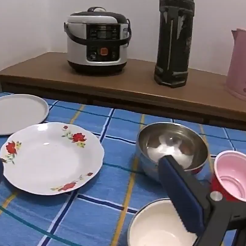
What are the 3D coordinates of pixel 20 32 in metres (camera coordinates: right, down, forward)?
(-0.401, -0.368, 0.600)

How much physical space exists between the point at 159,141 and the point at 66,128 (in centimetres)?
18.1

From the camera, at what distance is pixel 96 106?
0.526 metres

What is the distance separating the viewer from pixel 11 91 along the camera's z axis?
55.6 cm

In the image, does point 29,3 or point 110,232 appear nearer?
point 110,232

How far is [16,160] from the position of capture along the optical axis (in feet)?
0.883

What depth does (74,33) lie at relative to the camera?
49.6 centimetres

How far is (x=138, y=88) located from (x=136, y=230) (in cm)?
38.8

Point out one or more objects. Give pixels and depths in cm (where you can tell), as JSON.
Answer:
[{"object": "steel bowl", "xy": [173, 148], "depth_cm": 32.8}, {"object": "cream bowl", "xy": [158, 236], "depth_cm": 20.8}, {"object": "pink cup", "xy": [240, 175]}]

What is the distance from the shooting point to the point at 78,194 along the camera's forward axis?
25.6cm

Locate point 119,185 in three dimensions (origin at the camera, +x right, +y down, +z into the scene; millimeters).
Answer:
(-3, 99, 283)

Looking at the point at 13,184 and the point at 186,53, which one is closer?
the point at 13,184

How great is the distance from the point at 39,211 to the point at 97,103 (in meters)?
0.358

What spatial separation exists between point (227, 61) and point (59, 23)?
837mm

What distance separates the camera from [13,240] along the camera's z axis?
0.545 feet

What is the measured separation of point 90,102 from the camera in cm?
52.7

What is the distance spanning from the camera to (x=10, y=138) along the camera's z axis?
0.942ft

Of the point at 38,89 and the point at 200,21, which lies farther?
the point at 200,21
